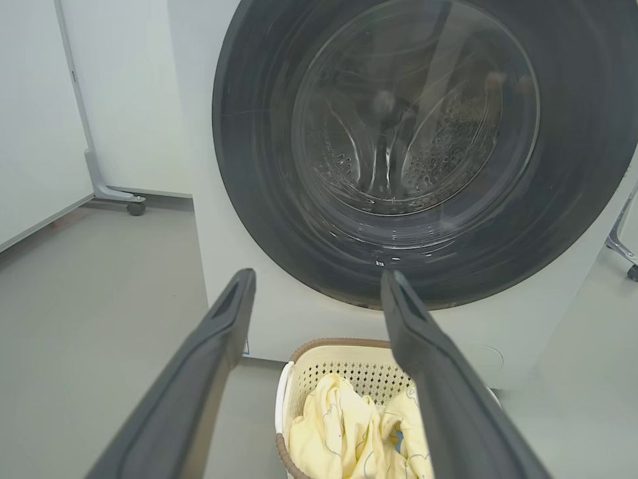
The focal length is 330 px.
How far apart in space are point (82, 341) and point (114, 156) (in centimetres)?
65.4

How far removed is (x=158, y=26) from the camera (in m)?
0.84

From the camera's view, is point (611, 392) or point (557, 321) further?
point (611, 392)

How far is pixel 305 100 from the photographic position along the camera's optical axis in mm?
393

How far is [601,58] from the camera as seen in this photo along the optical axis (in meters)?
0.30

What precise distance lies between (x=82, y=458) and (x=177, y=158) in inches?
32.20

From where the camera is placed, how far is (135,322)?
715 mm

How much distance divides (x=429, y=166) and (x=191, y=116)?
322 millimetres

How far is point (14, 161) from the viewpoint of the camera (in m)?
0.81

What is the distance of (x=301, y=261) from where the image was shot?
1.521ft

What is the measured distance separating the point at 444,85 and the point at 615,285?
0.97 m

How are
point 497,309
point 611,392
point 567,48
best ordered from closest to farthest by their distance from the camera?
point 567,48, point 497,309, point 611,392

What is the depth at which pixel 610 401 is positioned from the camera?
61.3 cm

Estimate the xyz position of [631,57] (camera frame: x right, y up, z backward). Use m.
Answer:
(0.296, 0.172, -0.293)

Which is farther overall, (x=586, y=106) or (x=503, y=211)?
(x=503, y=211)

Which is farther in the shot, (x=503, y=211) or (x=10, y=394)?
(x=10, y=394)

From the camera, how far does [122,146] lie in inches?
40.90

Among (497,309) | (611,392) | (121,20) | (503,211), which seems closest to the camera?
(503,211)

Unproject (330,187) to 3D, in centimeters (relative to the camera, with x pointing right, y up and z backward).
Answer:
(1.7, 7.2, -45.9)

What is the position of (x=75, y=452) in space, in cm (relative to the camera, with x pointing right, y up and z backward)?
(-36.9, -32.4, -48.3)

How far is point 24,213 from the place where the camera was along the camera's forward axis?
2.831 feet

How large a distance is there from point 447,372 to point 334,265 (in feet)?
1.29

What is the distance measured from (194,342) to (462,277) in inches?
16.75
